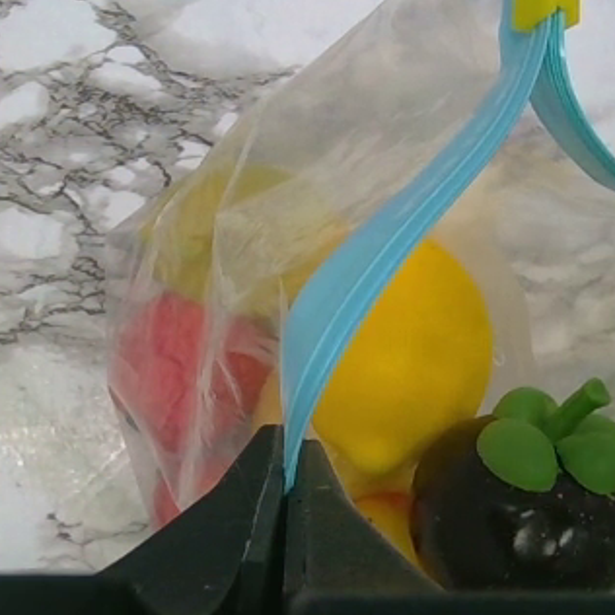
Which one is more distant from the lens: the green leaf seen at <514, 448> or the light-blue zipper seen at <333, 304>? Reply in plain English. In this photo, of the green leaf seen at <514, 448> and the light-blue zipper seen at <333, 304>, the more distant one is the green leaf.
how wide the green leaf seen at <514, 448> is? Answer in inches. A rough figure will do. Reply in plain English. In reality, the green leaf seen at <514, 448> is 1 inch wide.
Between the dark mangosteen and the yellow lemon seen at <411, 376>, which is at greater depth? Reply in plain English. Between the yellow lemon seen at <411, 376> and the dark mangosteen, the one that lies farther from the camera is the yellow lemon.
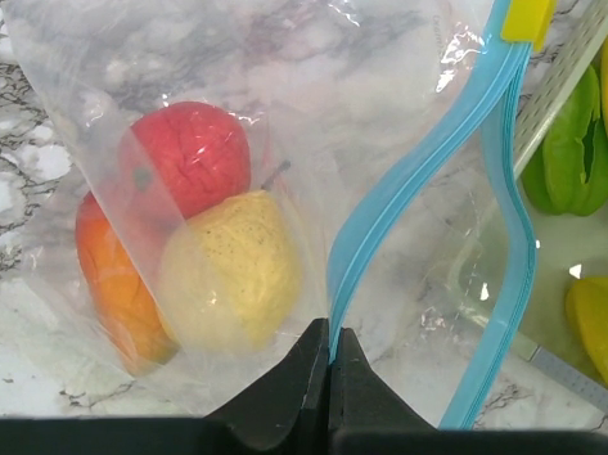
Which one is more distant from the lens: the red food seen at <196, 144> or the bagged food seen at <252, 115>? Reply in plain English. In this photo, of the red food seen at <196, 144> and the bagged food seen at <252, 115>, the more distant one is the bagged food.
